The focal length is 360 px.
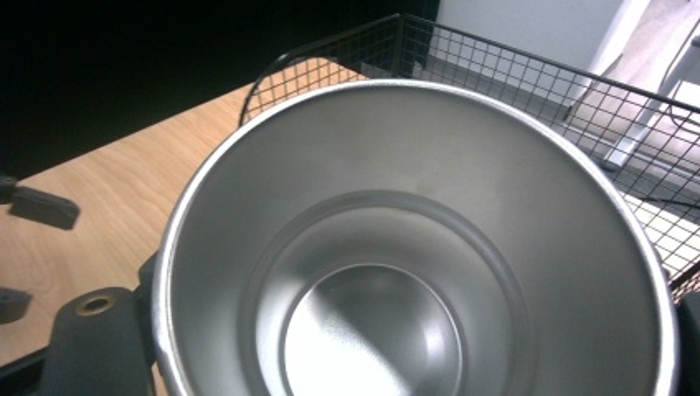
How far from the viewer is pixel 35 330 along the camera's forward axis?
0.29 metres

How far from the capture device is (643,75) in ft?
6.72

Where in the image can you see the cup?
(413, 248)

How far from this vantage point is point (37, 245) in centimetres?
35.4

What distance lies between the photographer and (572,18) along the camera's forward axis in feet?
4.82

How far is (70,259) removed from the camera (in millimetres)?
342

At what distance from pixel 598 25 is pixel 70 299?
187.8 cm

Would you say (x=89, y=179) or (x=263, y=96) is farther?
(x=263, y=96)

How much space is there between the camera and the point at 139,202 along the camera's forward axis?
397mm

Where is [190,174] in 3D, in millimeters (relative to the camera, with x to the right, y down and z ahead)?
(-190, -28, 429)

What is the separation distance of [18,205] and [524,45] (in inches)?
71.21

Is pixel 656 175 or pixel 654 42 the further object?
pixel 654 42

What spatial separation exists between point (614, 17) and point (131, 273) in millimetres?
1848

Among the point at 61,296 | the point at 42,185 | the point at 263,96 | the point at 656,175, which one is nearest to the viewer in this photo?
the point at 61,296

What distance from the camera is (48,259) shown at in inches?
13.47

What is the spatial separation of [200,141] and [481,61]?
170.4 cm

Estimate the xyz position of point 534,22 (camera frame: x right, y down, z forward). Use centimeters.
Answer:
(78.7, -74.8, 151.8)

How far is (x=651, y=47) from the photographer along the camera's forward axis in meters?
1.98
